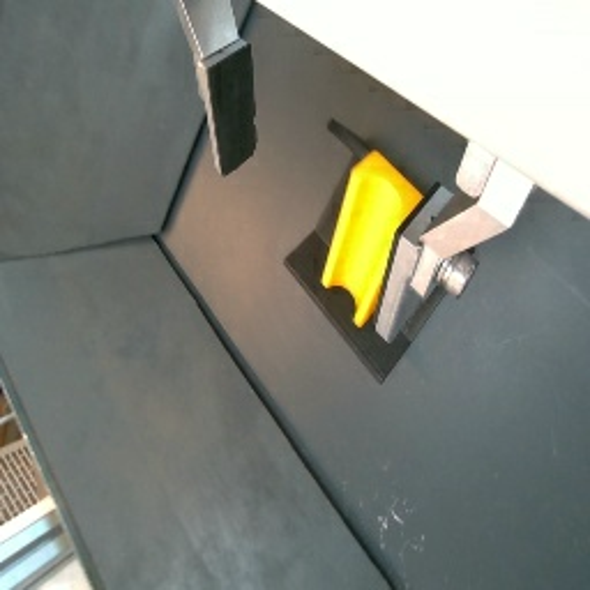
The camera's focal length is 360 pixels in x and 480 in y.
1. What's the depth of pixel x=47, y=146 in this frame (centimetres)?
40.3
2. pixel x=44, y=309 or pixel x=558, y=450 nearer to camera
pixel x=558, y=450
3. distance from camera to pixel x=551, y=351 (centimetres)?
26.7
4. Range to pixel x=409, y=141 (centimetres)?
30.5
5. What's the z-distance of pixel x=517, y=450 from the camera (centimetres)?
28.4
6. Pixel x=146, y=263 — depth (centimetres)?
45.3
